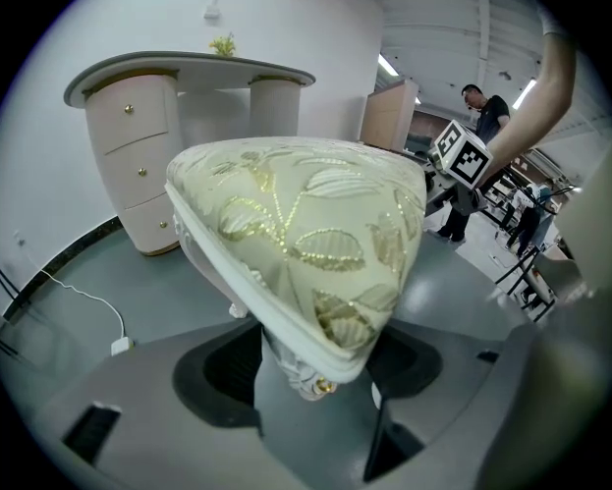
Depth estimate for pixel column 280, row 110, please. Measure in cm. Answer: 60.8
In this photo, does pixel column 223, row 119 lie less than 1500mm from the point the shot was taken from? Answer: yes
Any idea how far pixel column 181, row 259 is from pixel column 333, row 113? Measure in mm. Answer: 1744
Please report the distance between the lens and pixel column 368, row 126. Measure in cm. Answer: 129.8
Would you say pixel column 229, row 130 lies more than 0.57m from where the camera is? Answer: yes
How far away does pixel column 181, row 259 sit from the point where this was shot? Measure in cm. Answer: 50.3
